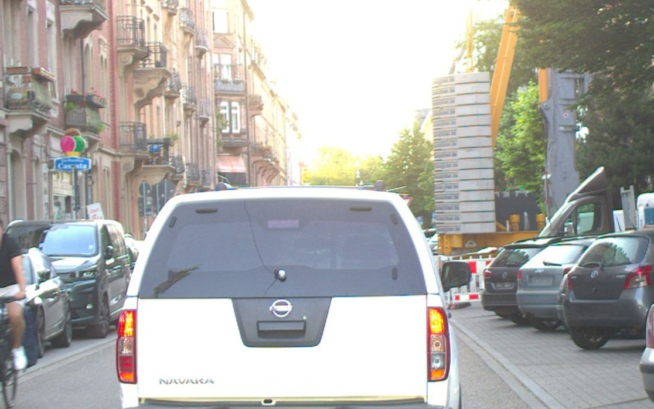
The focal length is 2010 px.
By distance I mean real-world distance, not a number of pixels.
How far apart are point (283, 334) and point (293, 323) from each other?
8cm

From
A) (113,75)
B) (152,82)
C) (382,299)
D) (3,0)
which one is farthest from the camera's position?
(152,82)

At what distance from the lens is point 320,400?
10.0m

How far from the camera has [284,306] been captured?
1003 cm

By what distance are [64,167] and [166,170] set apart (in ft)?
68.1

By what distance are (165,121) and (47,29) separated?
2653 centimetres

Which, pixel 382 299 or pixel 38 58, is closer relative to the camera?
pixel 382 299

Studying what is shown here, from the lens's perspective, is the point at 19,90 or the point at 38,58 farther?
the point at 38,58

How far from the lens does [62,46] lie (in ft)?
172

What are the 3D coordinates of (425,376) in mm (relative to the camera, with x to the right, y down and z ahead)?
(493, 853, 10014)

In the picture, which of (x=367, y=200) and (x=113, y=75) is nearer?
(x=367, y=200)

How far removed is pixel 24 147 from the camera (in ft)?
149

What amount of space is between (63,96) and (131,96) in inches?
764

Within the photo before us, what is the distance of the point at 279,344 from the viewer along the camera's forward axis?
1007 centimetres

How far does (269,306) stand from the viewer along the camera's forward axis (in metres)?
10.1

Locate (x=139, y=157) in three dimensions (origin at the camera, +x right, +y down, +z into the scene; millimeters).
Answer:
(-6265, -1561, 67378)

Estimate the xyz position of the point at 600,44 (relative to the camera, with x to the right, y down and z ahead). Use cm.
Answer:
(433, -252, 3185)

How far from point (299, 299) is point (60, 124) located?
128ft

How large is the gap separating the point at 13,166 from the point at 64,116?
173 inches

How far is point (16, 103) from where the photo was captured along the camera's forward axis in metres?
44.9

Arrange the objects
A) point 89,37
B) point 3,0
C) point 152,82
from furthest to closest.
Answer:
point 152,82 → point 89,37 → point 3,0

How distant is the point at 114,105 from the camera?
57.5 metres

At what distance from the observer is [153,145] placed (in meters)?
67.6
